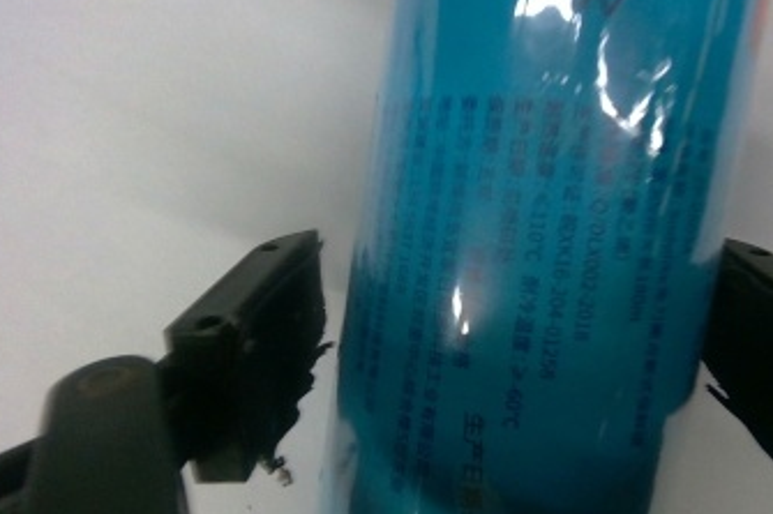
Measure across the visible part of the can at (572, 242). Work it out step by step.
Real size ≈ 4.4 cm
Edge pixels: (368, 214), (717, 262)
Size in the image = √((717 - 368)² + (262 - 214)²) = 352 px
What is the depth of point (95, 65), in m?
0.118
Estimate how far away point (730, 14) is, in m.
0.053
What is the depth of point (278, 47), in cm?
11.7
